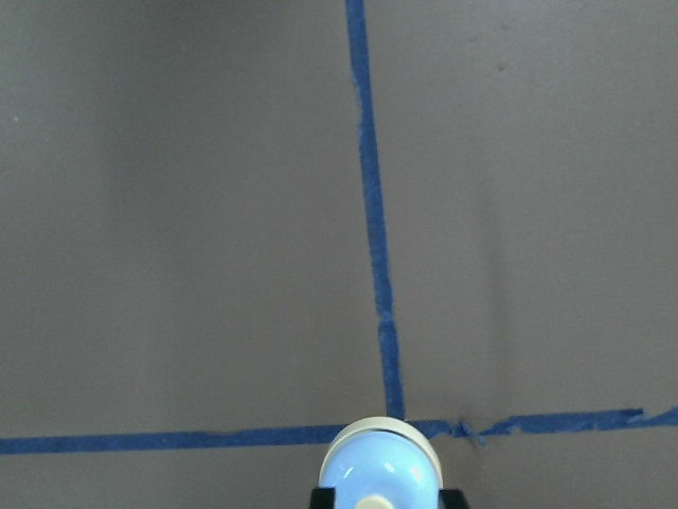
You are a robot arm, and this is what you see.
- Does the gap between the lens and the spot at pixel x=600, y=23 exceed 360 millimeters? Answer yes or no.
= no
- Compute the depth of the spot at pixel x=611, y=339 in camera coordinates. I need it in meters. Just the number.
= 0.249
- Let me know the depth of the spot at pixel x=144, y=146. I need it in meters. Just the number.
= 0.286
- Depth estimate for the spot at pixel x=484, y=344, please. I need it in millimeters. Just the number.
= 257
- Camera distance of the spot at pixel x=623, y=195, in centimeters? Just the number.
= 24.9
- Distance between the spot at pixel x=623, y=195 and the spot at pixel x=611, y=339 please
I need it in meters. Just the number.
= 0.074
